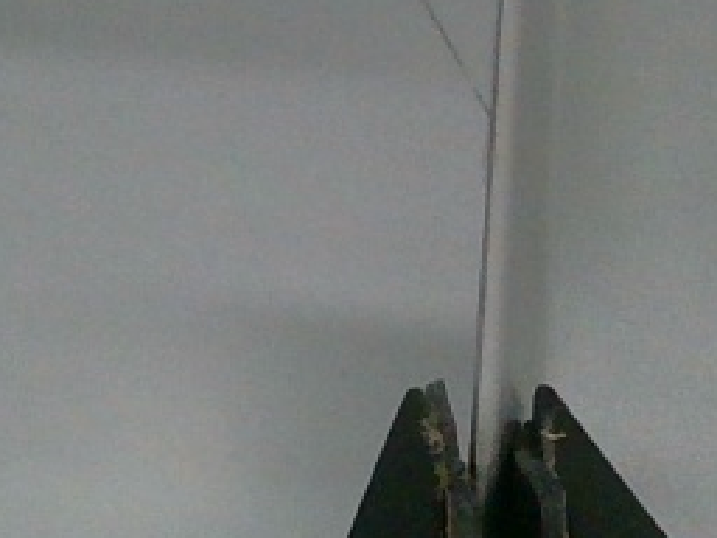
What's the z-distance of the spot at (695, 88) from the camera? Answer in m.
Around 0.118m.
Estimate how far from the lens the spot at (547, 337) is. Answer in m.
Maybe 0.118m.
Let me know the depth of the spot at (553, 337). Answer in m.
Somewhere near 0.118m.
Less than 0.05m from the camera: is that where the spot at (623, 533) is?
no
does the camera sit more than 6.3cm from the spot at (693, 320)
yes
